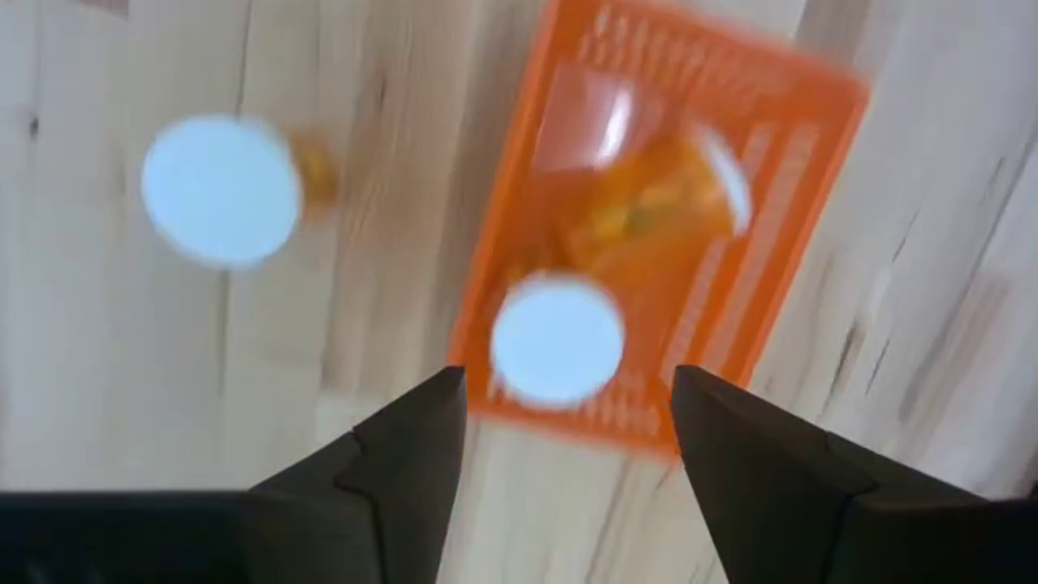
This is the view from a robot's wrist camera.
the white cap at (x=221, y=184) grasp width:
1.8 inches.
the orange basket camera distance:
7.6 inches.
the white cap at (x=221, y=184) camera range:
6.2 inches.
